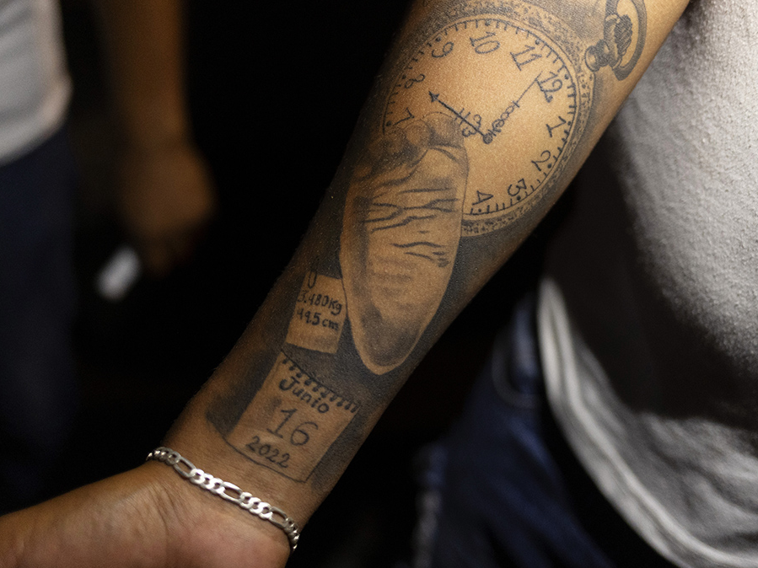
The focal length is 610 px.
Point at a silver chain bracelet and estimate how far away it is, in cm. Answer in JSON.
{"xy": [223, 492], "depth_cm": 22.8}
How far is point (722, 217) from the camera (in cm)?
22.5
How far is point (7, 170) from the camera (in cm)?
32.0
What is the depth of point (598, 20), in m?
0.21
